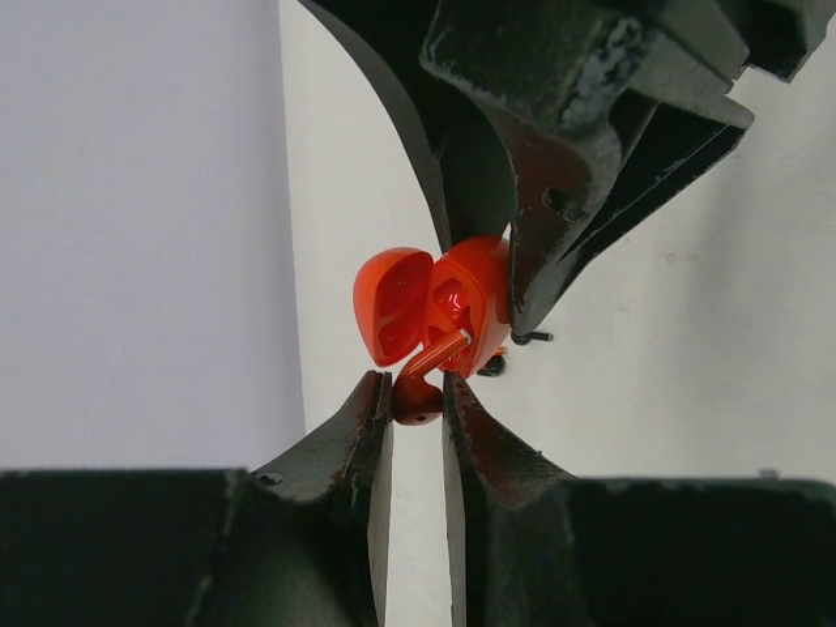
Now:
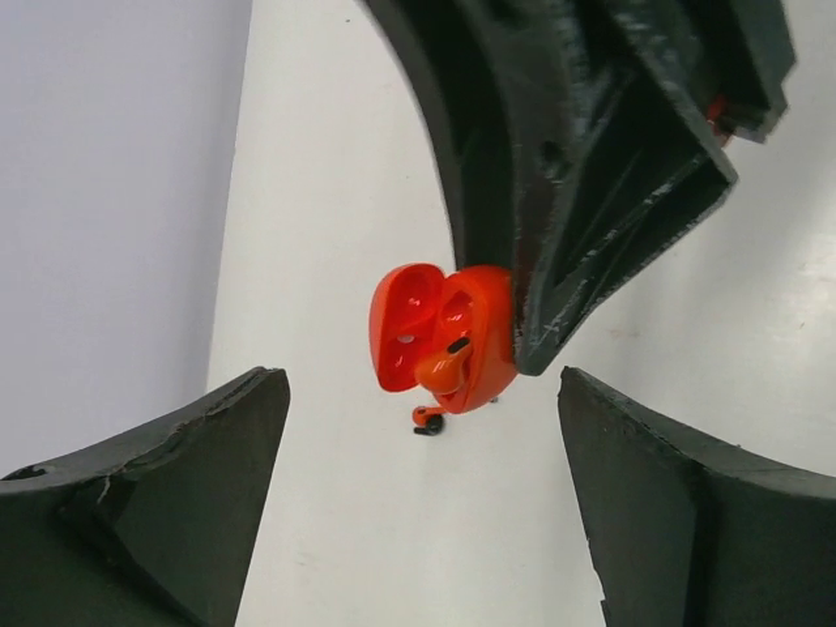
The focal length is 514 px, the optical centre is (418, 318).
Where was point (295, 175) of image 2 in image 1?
[339, 121]
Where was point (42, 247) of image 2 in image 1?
[133, 232]
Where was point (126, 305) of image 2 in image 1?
[214, 272]
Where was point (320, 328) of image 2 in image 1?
hidden
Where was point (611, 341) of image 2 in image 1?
[667, 267]
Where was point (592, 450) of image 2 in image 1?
on the gripper
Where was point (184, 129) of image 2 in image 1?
[234, 93]
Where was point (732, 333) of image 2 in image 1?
[811, 247]
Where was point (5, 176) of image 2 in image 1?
[89, 174]
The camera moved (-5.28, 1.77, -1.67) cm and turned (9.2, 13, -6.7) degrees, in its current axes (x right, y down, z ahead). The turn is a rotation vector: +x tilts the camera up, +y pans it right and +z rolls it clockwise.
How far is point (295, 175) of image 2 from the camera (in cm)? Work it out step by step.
Same point in image 1: (339, 121)
Lens distortion: small
Without the rotation = (339, 121) rotated by (-9.2, -13, 6.7) degrees = (240, 188)
Shift in x = 240 - 295 = -55 px
Pixels from centre = 240 - 418 = -178 px
Depth = (focal length · move right - pixels from centre · move ahead) / shift = (514 · (-5.28) - (-178) · (-1.67)) / (-55) = (-2713.92 - 297.26) / (-55) = -3011.18 / (-55) = 54.7 cm
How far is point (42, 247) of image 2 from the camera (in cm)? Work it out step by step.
Same point in image 1: (133, 232)
Lens distortion: small
Without the rotation = (133, 232) rotated by (-9.2, -13, 6.7) degrees = (-26, 263)
Shift in x = -26 - 42 = -68 px
Pixels from centre = -26 - 418 = -444 px
Depth = (focal length · move right - pixels from centre · move ahead) / shift = (514 · (-5.28) - (-444) · (-1.67)) / (-68) = (-2713.92 - 741.48) / (-68) = -3455.4 / (-68) = 50.8 cm
